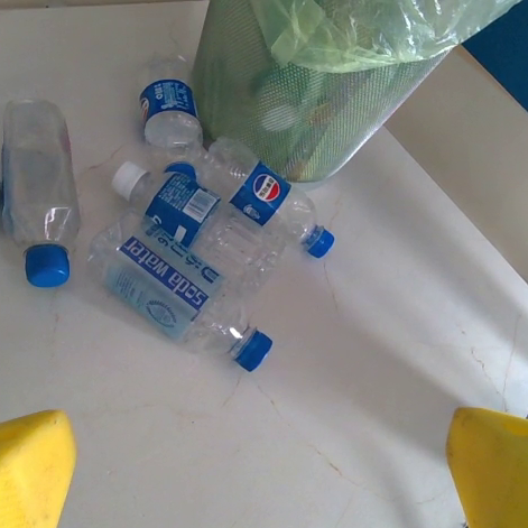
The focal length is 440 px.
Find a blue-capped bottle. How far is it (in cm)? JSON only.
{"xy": [168, 285], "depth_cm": 33.0}
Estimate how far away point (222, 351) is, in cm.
38.2
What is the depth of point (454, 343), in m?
0.501
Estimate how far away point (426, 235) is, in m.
0.581
